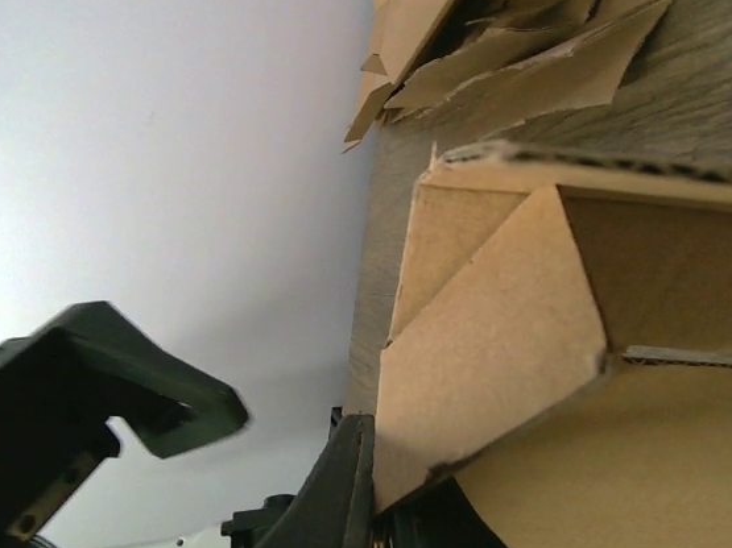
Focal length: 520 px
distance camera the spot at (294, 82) 29.1 inches
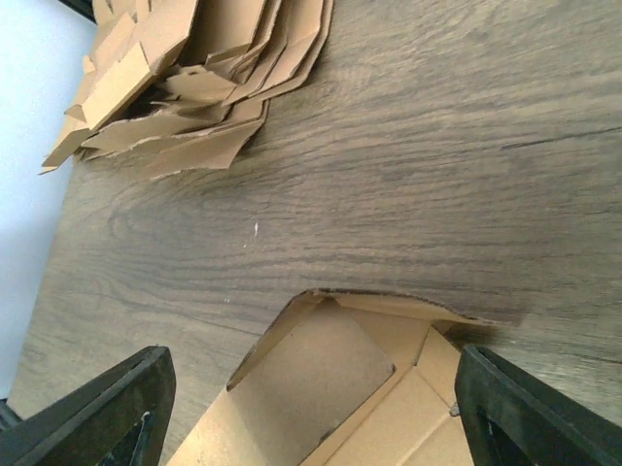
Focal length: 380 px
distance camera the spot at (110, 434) 2.8 inches
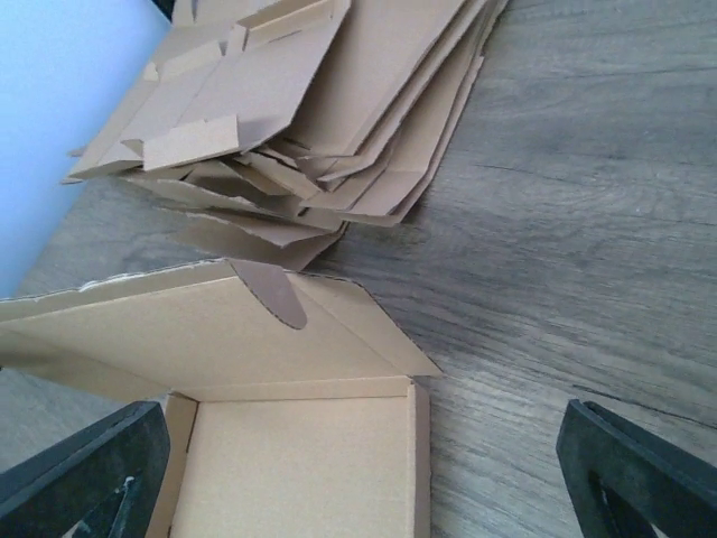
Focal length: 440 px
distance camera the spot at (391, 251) 13.4 inches
